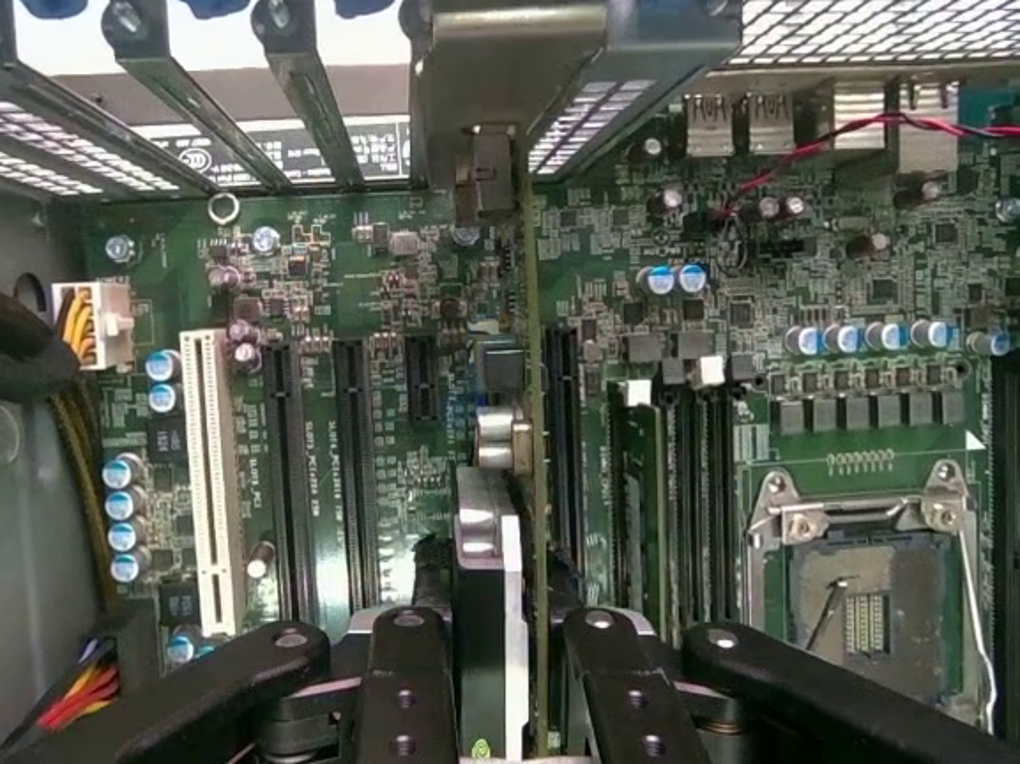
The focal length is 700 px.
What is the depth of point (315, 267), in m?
0.204
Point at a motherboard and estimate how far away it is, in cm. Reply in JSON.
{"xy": [766, 365], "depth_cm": 21.3}
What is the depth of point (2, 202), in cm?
17.1
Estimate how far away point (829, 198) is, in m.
0.211
